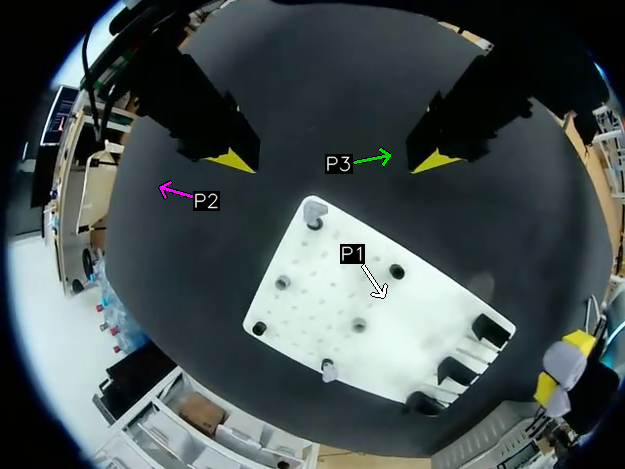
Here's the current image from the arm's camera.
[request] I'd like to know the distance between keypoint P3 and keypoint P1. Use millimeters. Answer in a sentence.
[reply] The real-world distance between keypoint P3 and keypoint P1 is approximately 126 millimetres.
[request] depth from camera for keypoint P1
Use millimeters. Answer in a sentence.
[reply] The distance from the camera to keypoint P1 comes out to 176 millimetres.
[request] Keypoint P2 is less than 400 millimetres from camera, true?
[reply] yes
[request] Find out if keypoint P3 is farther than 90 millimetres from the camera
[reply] yes
